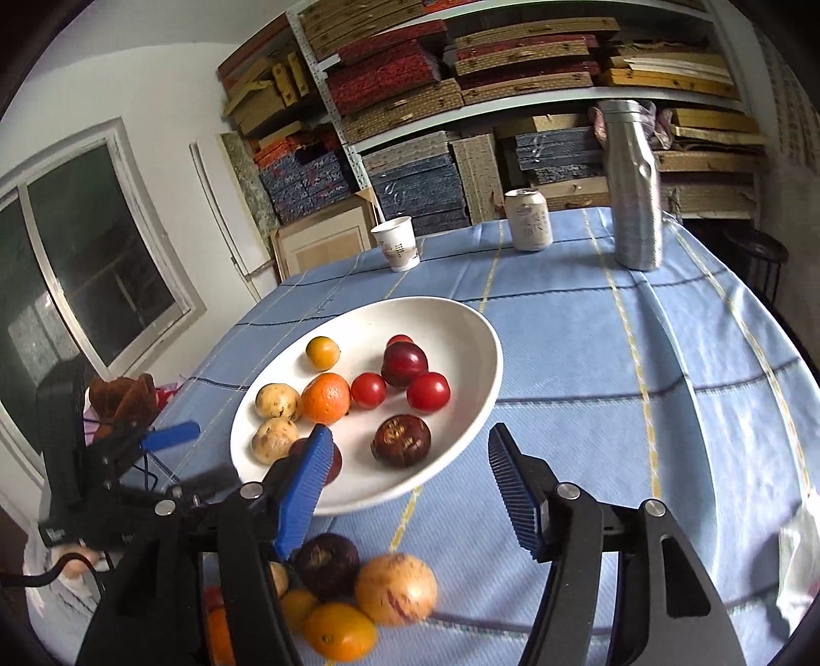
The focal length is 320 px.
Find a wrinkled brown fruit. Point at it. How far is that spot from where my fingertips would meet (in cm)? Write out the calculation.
Where the fingertips would meet: pixel (415, 435), depth ≈ 12.9 cm
Wrinkled brown fruit: pixel (401, 439), depth ≈ 20.2 cm
Forward = object depth - fingertip depth = 20.2 - 12.9 = 7.3 cm
Right of the fingertips ≈ -0.8 cm
Down from the fingertips ≈ 2.3 cm
Distance = √(forward² + right² + down²) = √(7.3² + (-0.8)² + 2.3²) = 7.7 cm
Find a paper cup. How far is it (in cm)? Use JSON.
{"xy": [401, 250], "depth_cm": 52.0}
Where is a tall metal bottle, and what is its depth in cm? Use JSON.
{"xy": [636, 190], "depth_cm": 25.9}
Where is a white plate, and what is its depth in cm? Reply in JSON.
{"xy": [477, 328], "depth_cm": 27.5}
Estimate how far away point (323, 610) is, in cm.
11.6
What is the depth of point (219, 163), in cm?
120.5
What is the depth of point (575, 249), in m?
0.40
